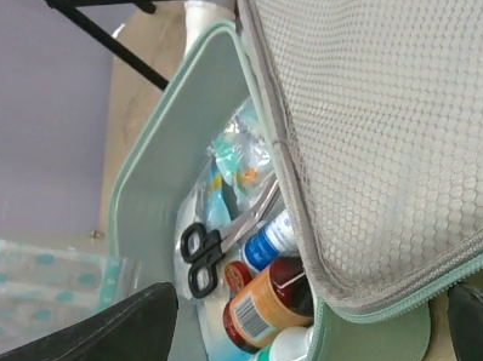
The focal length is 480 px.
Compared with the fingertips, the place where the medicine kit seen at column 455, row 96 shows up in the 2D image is higher.
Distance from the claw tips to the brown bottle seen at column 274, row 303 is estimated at 13.8 centimetres.
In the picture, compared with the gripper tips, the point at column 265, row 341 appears lower.
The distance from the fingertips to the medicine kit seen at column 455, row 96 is 8.4 centimetres.
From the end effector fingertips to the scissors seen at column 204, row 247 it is 23.9 centimetres.
